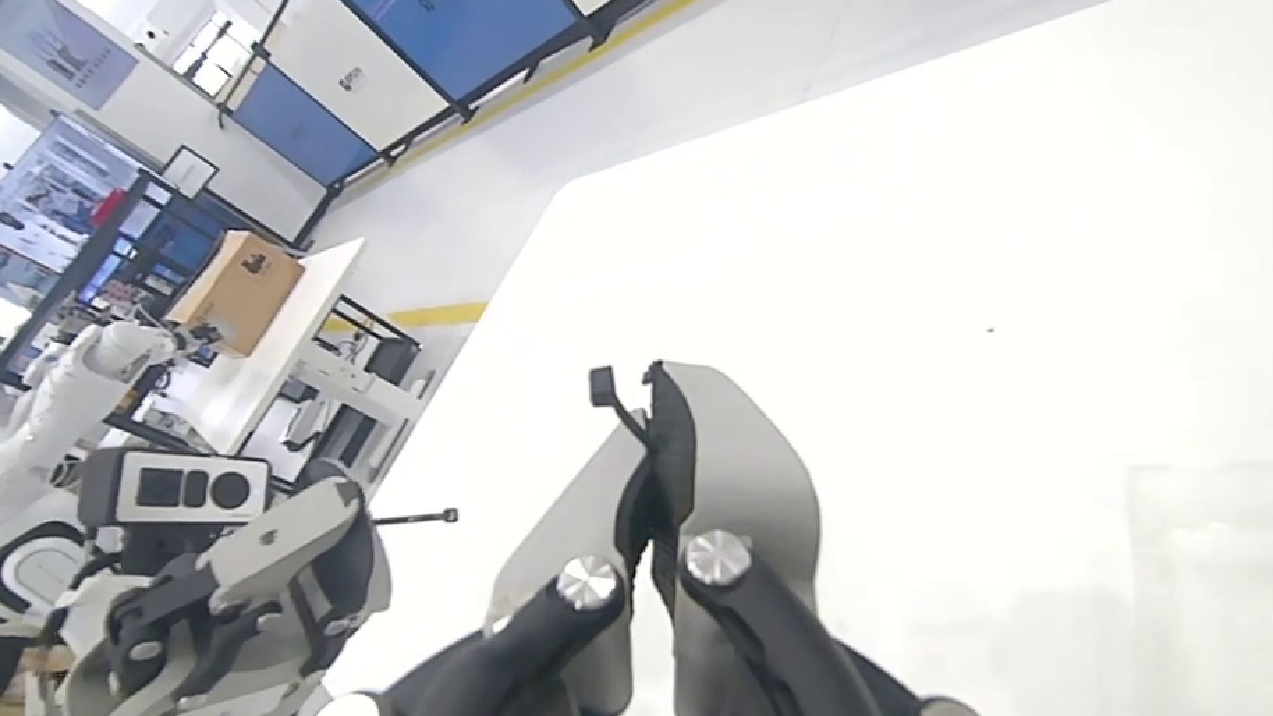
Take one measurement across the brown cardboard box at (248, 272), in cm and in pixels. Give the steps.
Physical size ≈ 29.5 cm
Opposite edges: (213, 326), (269, 241)
Size in pixels = √((269 - 213)² + (326 - 241)²) = 102 px
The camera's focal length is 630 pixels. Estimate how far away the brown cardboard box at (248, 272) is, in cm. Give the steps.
Distance from the camera = focal length × physical size / size in pixels = 630 × 29.5 / 102 = 182.2 cm
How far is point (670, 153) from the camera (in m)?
0.61
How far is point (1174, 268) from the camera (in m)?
0.27
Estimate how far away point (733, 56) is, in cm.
209.8
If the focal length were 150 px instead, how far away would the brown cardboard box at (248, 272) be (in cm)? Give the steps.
Distance from the camera = focal length × physical size / size in pixels = 150 × 29.5 / 102 = 43.4 cm
